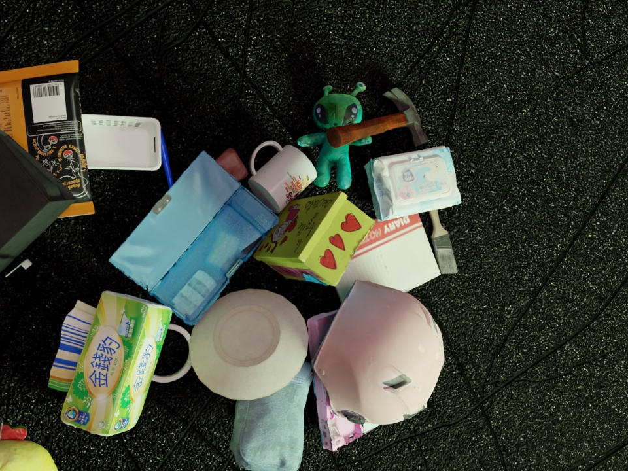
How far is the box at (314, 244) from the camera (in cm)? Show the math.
Edge pixels: (341, 191), (286, 278)
Real span ≈ 16.1 cm
Apparent span = √((341 - 286)² + (278 - 191)²) = 103 px
Focal length ≈ 600 px
Distance = focal length · real span / apparent span = 600 · 16.1 / 103 = 93.8 cm
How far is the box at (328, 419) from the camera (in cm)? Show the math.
Edge pixels: (309, 318), (352, 442)
Real span ≈ 22.9 cm
Apparent span = √((352 - 309)² + (442 - 318)²) = 131 px
Distance = focal length · real span / apparent span = 600 · 22.9 / 131 = 104.9 cm
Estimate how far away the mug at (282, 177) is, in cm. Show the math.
Edge pixels: (253, 194), (300, 150)
Real span ≈ 10.6 cm
Apparent span = √((300 - 253)² + (194 - 150)²) = 64 px
Distance = focal length · real span / apparent span = 600 · 10.6 / 64 = 99.4 cm
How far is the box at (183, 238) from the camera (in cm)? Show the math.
Edge pixels: (242, 186), (150, 295)
Real span ≈ 22.9 cm
Apparent span = √((242 - 150)² + (295 - 186)²) = 143 px
Distance = focal length · real span / apparent span = 600 · 22.9 / 143 = 96.1 cm
